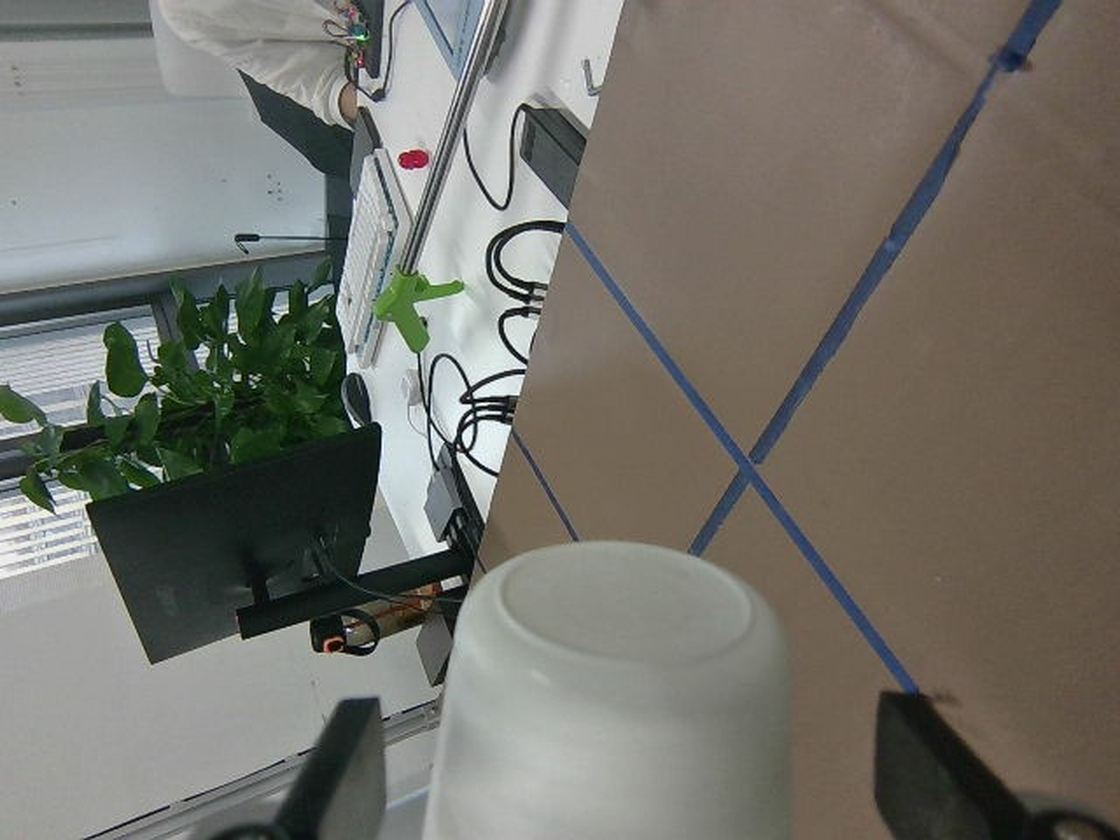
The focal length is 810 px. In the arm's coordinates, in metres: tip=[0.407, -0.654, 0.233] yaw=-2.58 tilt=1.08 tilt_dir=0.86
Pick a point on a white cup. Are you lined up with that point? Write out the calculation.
White cup: pixel (616, 700)
Going straight down, the gripper lands at: (623, 713)
Gap right in the image ≈ 0.023 m
Gap up in the image ≈ 0.028 m
Image right, in the arm's axes = (cos(yaw), sin(yaw)) = (cos(-2.58), sin(-2.58)) = (-0.846, -0.533)
Image up, in the arm's axes = (-sin(yaw), cos(yaw)) = (0.533, -0.846)
Move = gap right * image right + gap up * image up = 0.023 * (-0.846, -0.533) + 0.028 * (0.533, -0.846) = (-0.005, -0.036) m
New position = tip + move = (0.407, -0.654) + (-0.005, -0.036) = (0.402, -0.690) m
Length of the move = sqrt((-0.005)^2 + (-0.036)^2) = 0.036 m
Lined up (within 0.02 m)? 0.036 >= 0.02, so no
